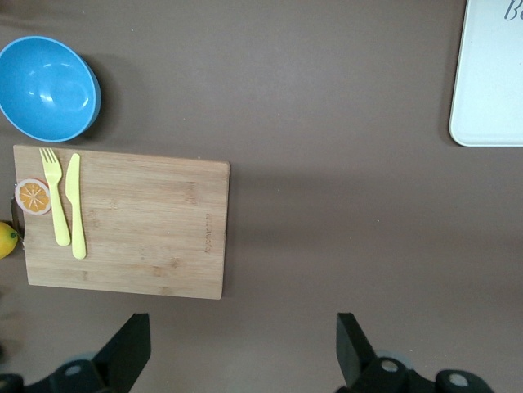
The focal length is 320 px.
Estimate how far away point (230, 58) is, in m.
0.46
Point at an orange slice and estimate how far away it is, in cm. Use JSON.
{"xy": [31, 191], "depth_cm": 48.9}
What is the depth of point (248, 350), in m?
0.59
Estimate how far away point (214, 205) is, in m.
0.50
